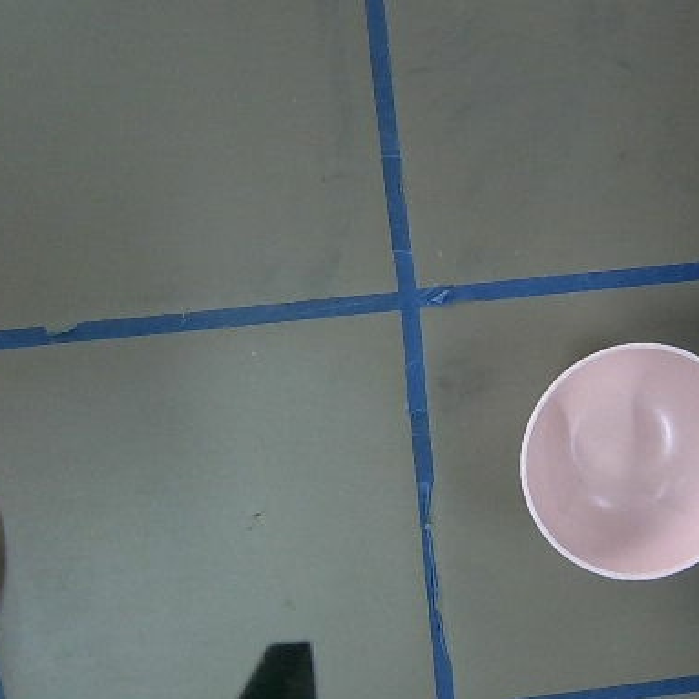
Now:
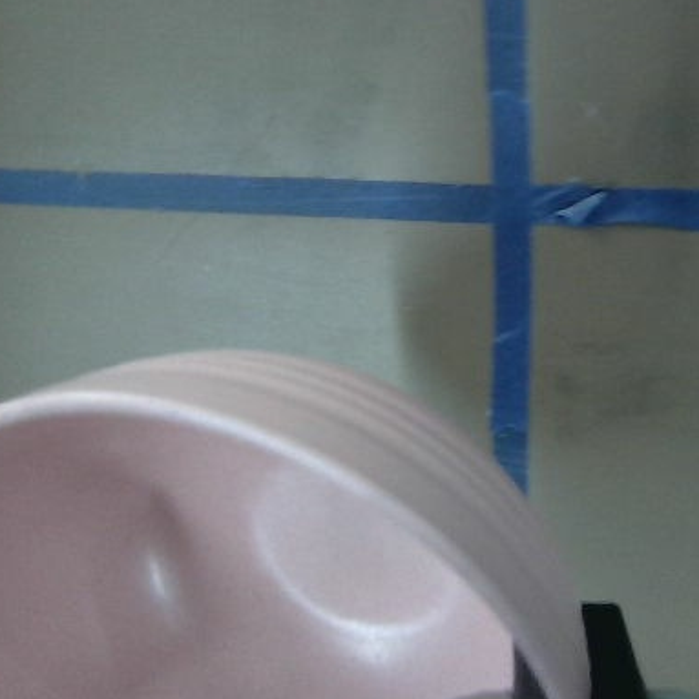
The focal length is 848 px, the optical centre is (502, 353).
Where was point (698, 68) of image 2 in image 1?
[481, 232]
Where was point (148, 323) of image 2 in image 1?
[219, 389]
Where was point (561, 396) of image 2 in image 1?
[443, 390]
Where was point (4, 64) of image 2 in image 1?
[141, 264]
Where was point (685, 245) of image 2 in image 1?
[488, 307]
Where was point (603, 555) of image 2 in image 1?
[475, 472]
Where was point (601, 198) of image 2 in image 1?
[449, 291]
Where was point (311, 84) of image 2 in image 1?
[307, 257]
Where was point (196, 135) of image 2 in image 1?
[248, 287]
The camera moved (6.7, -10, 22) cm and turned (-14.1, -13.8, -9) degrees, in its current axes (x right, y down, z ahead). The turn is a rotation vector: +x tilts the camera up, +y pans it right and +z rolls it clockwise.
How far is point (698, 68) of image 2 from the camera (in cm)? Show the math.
Match in image 1: (481, 232)
Lens distortion: small
Corrected for the turn = (481, 232) rotated by (14.1, 13.8, 9) degrees = (733, 15)
Shift in y = 15 - 68 = -53 px
Pixels from centre = 15 - 353 = -338 px
Depth = (focal length * move down - pixels from centre * move ahead) / shift = (848 * (-10) - (-338) * 22) / (-53) = (-8480 - (-7436)) / (-53) = -1044 / (-53) = 19.7 cm
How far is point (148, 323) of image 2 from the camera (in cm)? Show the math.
Match in image 1: (219, 389)
Lens distortion: small
Corrected for the turn = (219, 389) rotated by (14.1, 13.8, 9) degrees = (443, 153)
Shift in x = 443 - 148 = 295 px
Pixels from centre = 443 - 502 = -59 px
Depth = (focal length * move right - pixels from centre * move ahead) / shift = (848 * 6.7 - (-59) * 22) / 295 = (5681.6 - (-1298)) / 295 = 6979.6 / 295 = 23.7 cm
